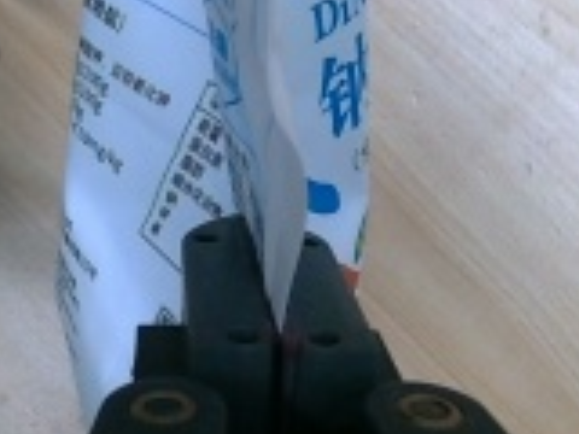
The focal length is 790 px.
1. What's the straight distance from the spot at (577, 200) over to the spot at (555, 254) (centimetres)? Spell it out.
Two centimetres.
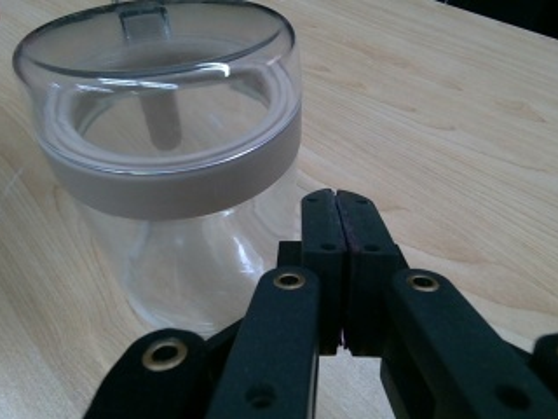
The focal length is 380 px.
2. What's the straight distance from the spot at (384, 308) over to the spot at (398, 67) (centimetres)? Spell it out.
Thirty centimetres.
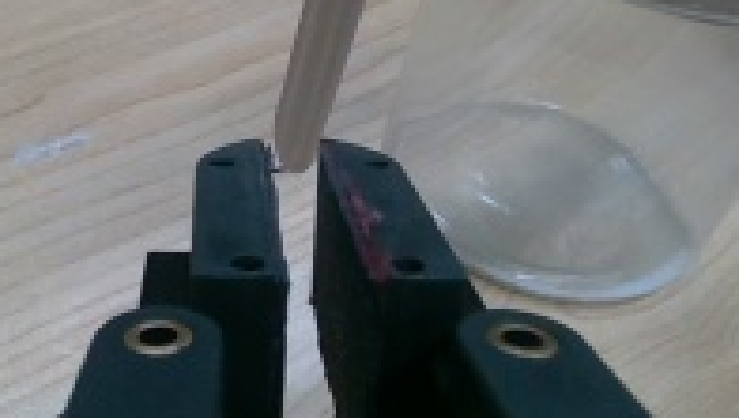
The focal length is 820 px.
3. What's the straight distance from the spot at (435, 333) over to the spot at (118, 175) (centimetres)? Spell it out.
Thirteen centimetres.
